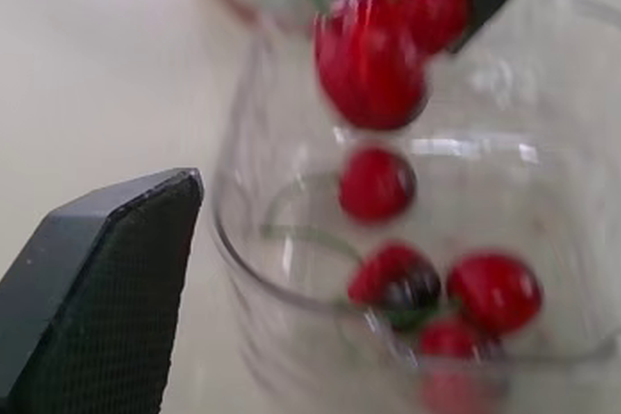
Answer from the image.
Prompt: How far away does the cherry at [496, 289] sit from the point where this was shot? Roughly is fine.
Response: Maybe 23 cm.

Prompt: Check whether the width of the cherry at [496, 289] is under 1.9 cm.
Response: No.

